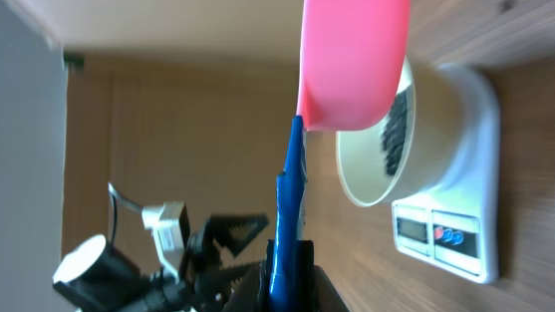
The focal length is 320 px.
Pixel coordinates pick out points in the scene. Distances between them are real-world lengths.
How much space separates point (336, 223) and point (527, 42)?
0.491m

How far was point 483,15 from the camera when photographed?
0.320 metres

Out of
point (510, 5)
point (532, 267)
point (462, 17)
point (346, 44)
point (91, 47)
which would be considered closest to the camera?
point (346, 44)

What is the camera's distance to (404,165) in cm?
26.6

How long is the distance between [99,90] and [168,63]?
0.230 m

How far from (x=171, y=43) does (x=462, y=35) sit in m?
0.814

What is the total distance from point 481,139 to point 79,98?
1.104 meters

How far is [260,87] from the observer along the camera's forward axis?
1107 mm

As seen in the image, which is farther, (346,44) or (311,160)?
(311,160)

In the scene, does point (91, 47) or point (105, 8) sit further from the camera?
point (91, 47)

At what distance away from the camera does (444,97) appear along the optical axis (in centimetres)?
27.9

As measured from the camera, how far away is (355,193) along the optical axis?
0.370m

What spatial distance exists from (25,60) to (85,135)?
1.408 m

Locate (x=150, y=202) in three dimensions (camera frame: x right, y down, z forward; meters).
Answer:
(-0.407, 0.152, 1.050)

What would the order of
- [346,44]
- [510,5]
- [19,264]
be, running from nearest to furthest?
[346,44], [510,5], [19,264]

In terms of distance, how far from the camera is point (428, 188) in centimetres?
32.0

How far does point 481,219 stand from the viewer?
0.919 feet

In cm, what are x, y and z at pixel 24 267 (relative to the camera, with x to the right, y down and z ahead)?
(-149.8, 66.2, 193.3)

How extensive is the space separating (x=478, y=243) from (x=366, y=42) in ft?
0.839

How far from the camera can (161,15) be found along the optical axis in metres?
0.799

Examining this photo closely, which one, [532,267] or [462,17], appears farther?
[462,17]

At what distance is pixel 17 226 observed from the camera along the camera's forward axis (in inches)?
76.53

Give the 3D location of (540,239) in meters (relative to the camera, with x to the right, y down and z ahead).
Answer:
(0.210, 0.067, 0.248)
